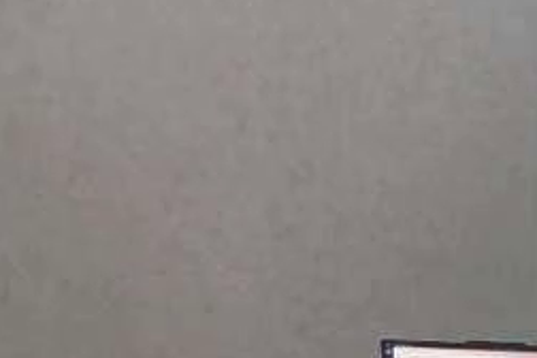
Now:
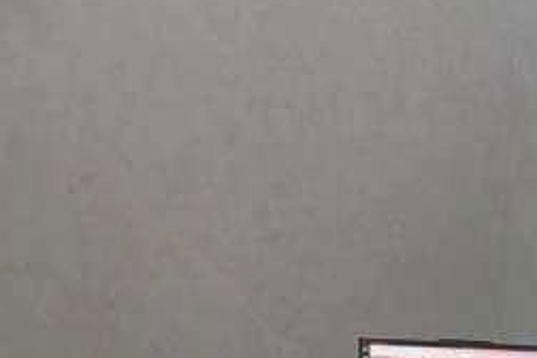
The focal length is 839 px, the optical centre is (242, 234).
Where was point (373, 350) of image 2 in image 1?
[397, 353]
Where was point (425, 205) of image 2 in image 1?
[449, 197]
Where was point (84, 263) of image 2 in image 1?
[84, 259]
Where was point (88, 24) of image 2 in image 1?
[88, 3]
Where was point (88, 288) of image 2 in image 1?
[89, 286]
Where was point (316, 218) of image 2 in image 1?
[333, 211]
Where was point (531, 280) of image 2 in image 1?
out of view
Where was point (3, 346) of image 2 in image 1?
out of view
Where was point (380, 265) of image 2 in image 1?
[401, 261]
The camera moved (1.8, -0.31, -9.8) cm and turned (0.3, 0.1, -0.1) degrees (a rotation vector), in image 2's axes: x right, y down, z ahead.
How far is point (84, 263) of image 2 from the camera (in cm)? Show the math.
Match in image 1: (84, 259)
Lens distortion: small
With the camera's turn undone = (84, 259) rotated by (-0.3, -0.1, 0.1) degrees = (82, 263)
Disparity in x = 82 − 84 = -2 px, too small to triangulate
Depth by eye ≈ 147.8 cm
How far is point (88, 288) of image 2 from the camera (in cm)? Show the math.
Match in image 1: (89, 286)
Lens distortion: small
With the camera's turn undone = (89, 286) rotated by (-0.3, -0.1, 0.1) degrees = (87, 290)
Disparity in y = 290 − 288 = 2 px, too small to triangulate
Depth by eye ≈ 147.7 cm
